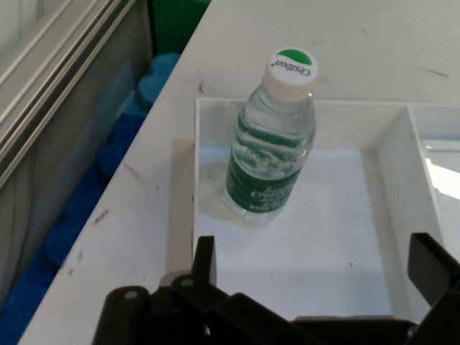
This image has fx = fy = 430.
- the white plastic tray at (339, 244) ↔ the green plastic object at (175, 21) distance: 21.6 inches
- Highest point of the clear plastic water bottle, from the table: 7.4 inches
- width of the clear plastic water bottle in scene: 2.3 inches
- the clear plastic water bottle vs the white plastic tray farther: the white plastic tray
